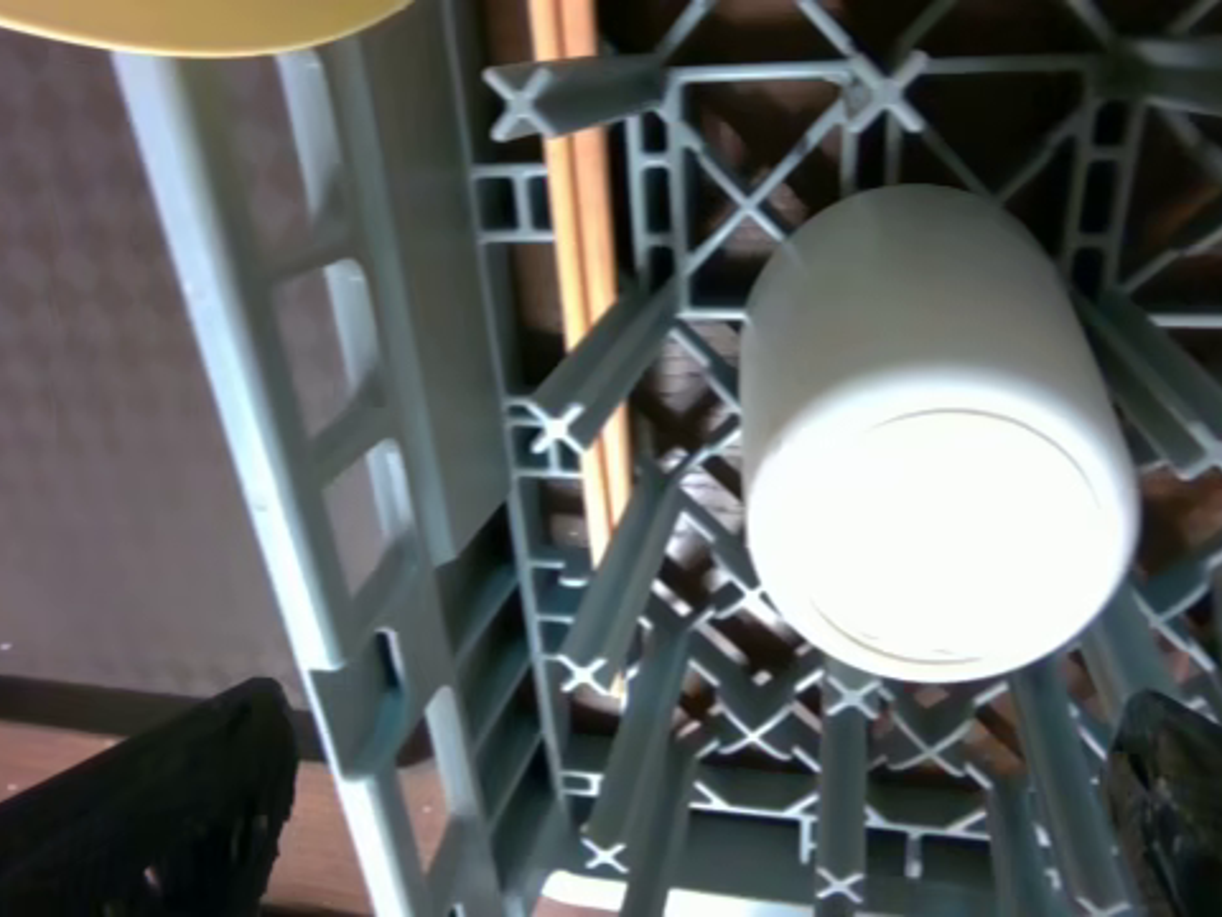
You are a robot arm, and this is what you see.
the white cup aperture needed ... 5.5 centimetres
the grey rack or the white cup nearer camera ... the white cup
